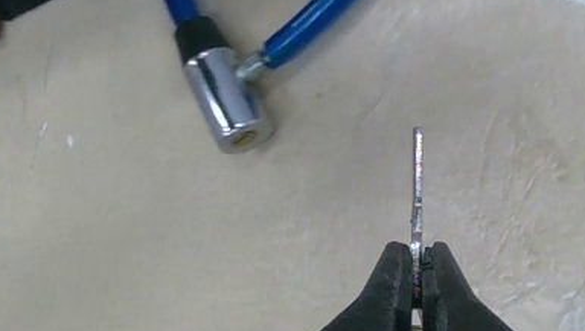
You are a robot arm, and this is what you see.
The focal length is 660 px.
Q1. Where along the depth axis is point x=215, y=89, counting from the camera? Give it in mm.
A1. 295

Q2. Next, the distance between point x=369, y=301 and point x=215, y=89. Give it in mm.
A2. 201

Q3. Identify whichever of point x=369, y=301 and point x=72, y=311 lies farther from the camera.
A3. point x=72, y=311

